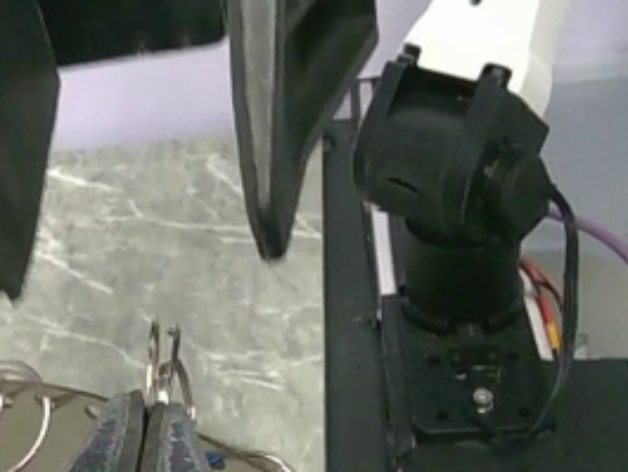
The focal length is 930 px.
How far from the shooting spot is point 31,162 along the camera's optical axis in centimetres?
16.3

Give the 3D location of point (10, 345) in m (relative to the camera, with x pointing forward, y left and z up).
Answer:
(0.564, 0.191, -0.068)

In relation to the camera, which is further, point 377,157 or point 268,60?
point 377,157

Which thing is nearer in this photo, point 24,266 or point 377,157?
point 24,266

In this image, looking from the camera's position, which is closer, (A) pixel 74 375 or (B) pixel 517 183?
(B) pixel 517 183

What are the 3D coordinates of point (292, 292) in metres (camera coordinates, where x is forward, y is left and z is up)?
(0.582, 0.014, -0.036)

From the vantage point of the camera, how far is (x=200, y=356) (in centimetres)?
54.2

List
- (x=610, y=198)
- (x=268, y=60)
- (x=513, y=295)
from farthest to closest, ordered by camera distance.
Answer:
1. (x=610, y=198)
2. (x=513, y=295)
3. (x=268, y=60)

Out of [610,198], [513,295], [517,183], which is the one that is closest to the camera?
[517,183]

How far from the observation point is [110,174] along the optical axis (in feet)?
2.35

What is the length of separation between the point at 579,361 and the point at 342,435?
13.1 centimetres

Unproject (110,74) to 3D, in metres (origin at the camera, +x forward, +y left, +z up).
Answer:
(0.767, 0.169, 0.133)

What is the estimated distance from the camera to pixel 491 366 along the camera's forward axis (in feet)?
1.64

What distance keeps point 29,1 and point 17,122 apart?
0.03m

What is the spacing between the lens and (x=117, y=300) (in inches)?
23.32

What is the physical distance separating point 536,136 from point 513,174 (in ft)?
0.11

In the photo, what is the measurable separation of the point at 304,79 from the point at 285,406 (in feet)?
1.16

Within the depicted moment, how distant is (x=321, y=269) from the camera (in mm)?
600

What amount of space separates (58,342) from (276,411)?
154 millimetres

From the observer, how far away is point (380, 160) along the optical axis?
0.46 m

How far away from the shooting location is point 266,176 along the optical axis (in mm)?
140

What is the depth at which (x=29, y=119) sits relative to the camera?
166 mm

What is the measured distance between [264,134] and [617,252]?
18.67 inches
